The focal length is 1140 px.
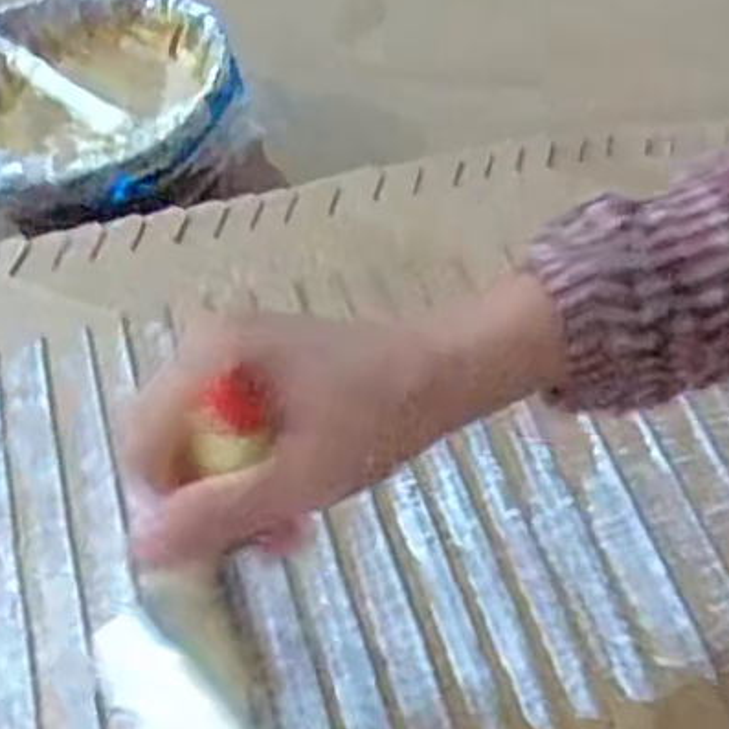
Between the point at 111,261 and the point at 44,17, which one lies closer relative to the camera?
the point at 111,261

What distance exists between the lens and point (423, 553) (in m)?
0.498

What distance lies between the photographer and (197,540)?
333mm

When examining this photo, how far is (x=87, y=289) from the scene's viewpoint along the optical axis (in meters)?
0.596

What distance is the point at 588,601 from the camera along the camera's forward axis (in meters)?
0.488

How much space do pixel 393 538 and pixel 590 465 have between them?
98 mm

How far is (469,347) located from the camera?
1.169 feet

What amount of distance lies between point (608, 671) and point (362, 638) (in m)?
0.101

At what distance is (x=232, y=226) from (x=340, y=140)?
0.731 ft

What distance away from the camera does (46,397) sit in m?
0.548

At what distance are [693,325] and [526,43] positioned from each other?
90.2 cm

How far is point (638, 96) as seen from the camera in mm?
1215

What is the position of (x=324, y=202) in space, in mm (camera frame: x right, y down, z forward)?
(-23, -93, 652)

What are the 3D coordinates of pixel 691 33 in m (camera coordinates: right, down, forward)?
(0.322, -0.326, 1.114)

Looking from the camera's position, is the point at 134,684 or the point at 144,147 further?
the point at 144,147

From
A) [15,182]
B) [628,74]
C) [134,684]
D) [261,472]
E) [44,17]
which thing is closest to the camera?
[261,472]

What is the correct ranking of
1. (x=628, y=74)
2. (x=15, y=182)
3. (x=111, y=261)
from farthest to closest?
(x=628, y=74)
(x=15, y=182)
(x=111, y=261)

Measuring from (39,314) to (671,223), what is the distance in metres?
0.335

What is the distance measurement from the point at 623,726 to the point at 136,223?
36.5 cm

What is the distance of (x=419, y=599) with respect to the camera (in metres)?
0.486

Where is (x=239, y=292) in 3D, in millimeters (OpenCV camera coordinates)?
(-64, -37, 586)

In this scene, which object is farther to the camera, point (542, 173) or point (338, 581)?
point (542, 173)

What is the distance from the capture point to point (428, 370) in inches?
13.89
